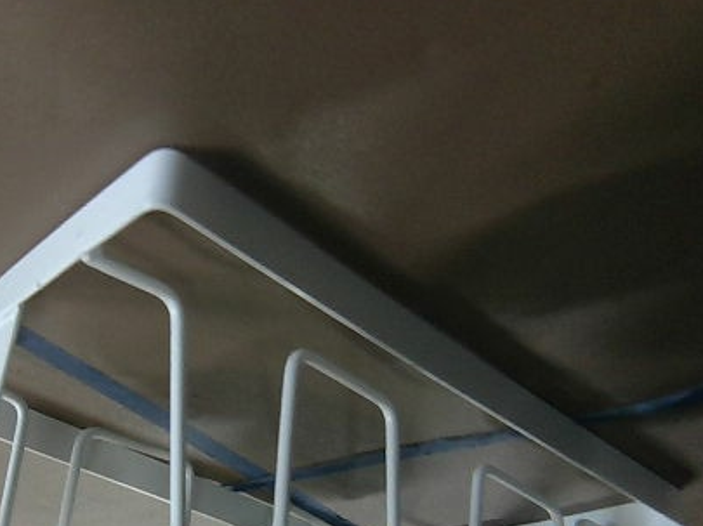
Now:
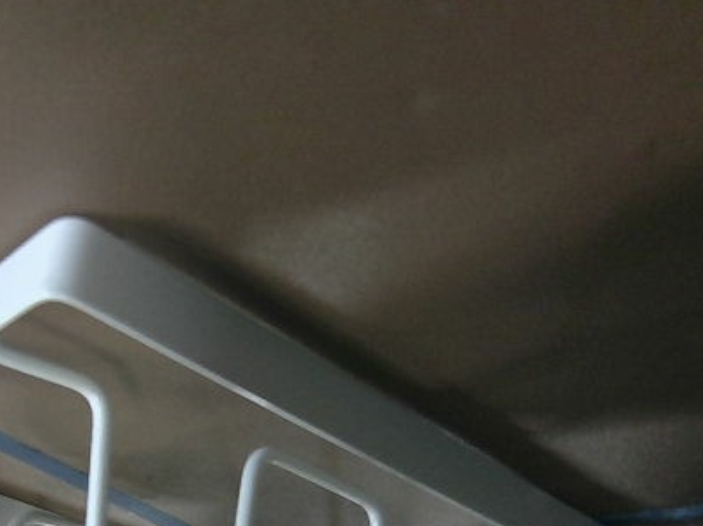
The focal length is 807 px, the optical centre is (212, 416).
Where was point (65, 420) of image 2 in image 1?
[129, 341]
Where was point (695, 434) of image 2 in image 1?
[647, 329]
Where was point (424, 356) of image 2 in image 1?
[431, 264]
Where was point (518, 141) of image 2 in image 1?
[502, 79]
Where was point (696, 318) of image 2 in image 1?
[640, 221]
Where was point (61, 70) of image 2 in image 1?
[174, 31]
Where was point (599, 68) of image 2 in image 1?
[558, 23]
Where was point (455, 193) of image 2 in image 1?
[457, 121]
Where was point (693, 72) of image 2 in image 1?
[623, 24]
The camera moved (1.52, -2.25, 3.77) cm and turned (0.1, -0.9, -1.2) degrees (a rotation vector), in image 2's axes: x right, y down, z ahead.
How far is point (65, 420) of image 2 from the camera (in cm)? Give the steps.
In image 1: (129, 341)
Lens distortion: small
With the camera's turn undone = (129, 341) rotated by (-0.1, 0.9, 1.2) degrees = (143, 341)
Disparity in y = 341 - 420 = -79 px
Pixels from centre = 341 - 416 = -75 px
Depth = (focal length * move down - pixels from centre * move ahead) / disparity = (807 * (-2.25) - (-75) * 3.77) / (-79) = (-1815.75 - (-282.75)) / (-79) = -1533 / (-79) = 19.4 cm
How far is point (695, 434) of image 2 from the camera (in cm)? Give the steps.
In image 1: (647, 329)
Lens distortion: small
With the camera's turn undone = (647, 329) rotated by (-0.1, 0.9, 1.2) degrees = (665, 339)
Disparity in y = 339 - 434 = -95 px
Pixels from centre = 339 - 416 = -77 px
Depth = (focal length * move down - pixels from centre * move ahead) / disparity = (807 * (-2.25) - (-77) * 3.77) / (-95) = (-1815.75 - (-290.29)) / (-95) = -1525.46 / (-95) = 16.1 cm
